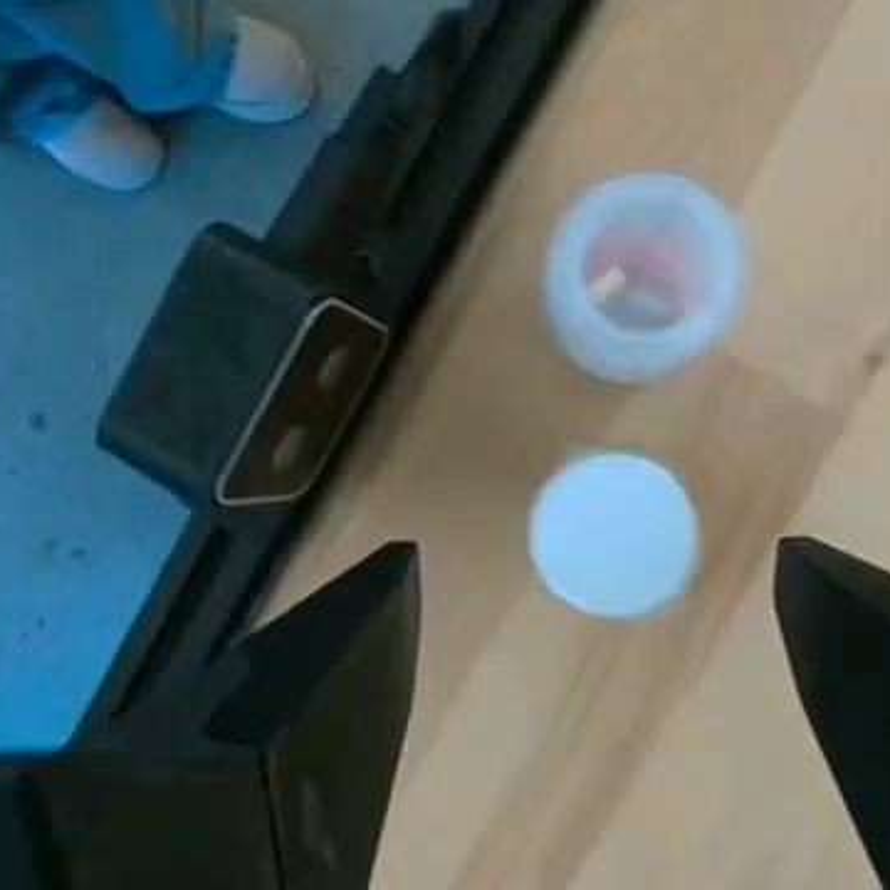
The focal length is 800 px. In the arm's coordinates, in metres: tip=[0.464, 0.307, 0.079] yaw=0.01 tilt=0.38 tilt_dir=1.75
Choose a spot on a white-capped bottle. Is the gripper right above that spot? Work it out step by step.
White-capped bottle: pixel (611, 530)
Where the gripper would land: (592, 557)
Gap right in the picture ≈ 0.003 m
Gap up in the picture ≈ 0.005 m
Picture right, in the arm's axes = (cos(yaw), sin(yaw)) = (cos(0.01), sin(0.01)) = (1.000, 0.010)
Picture up, in the arm's axes = (-sin(yaw), cos(yaw)) = (-0.010, 1.000)
Move = gap right * picture right + gap up * picture up = 0.003 * (1.000, 0.010) + 0.005 * (-0.010, 1.000) = (0.003, 0.005) m
Goal = tip + move = (0.464, 0.307) + (0.003, 0.005) = (0.467, 0.312) m
Distance to move = sqrt(0.003^2 + 0.005^2) = 0.006 m
Lined up (within 0.02 m)? 0.006 < 0.02, so yes
